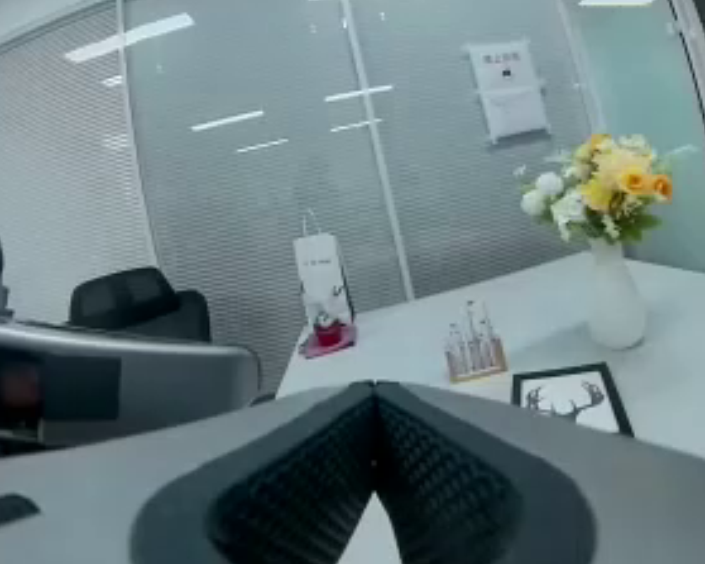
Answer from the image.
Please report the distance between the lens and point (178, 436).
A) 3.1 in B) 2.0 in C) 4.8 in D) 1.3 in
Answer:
A
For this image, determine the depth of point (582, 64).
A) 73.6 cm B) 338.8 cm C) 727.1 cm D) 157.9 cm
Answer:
D
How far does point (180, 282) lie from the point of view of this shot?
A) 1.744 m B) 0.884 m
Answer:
A
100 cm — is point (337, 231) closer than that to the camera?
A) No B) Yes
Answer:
A
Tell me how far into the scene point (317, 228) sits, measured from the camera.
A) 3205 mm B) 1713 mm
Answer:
B
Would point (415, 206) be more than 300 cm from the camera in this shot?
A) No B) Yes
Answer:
A
